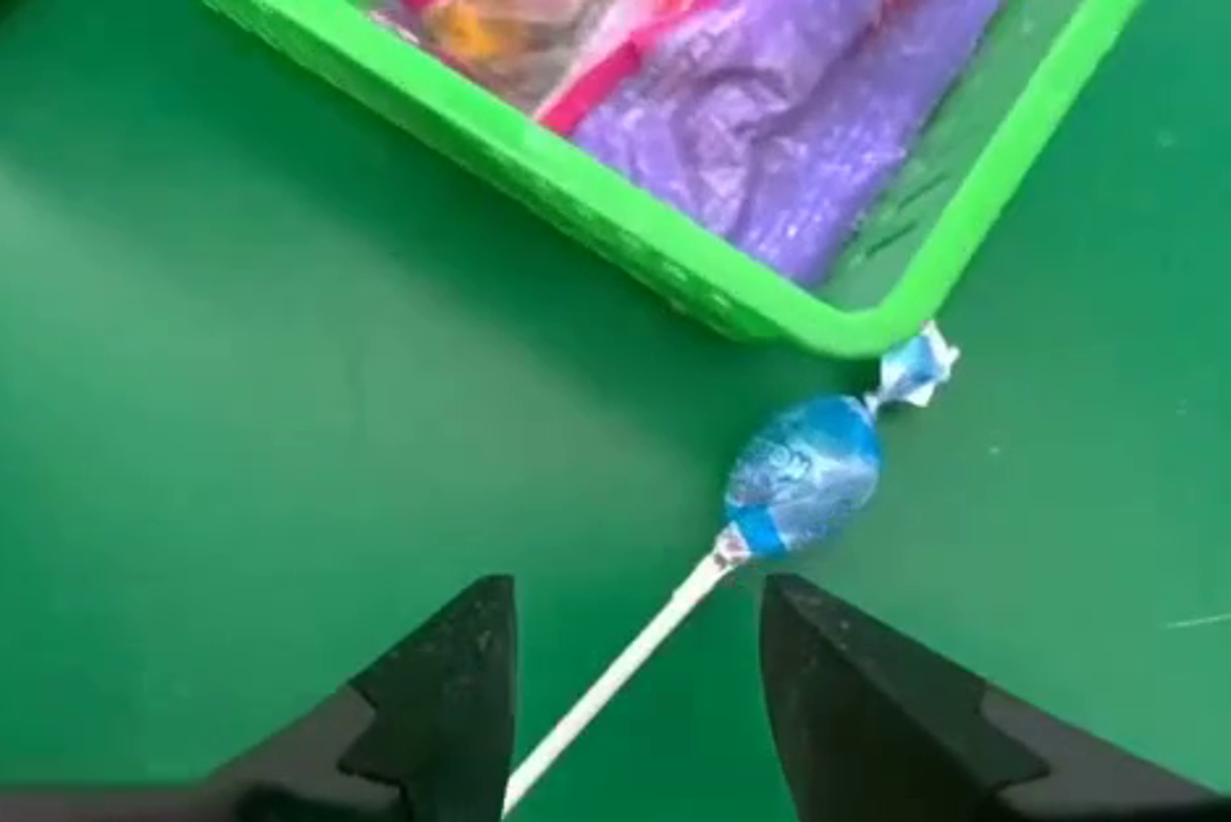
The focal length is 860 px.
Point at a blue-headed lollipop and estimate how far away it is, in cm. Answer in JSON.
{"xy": [809, 463], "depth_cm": 12.4}
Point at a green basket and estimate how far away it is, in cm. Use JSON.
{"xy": [867, 311], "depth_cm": 8.4}
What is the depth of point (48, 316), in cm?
15.4
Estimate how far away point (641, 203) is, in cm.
8.6
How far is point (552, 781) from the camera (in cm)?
13.6
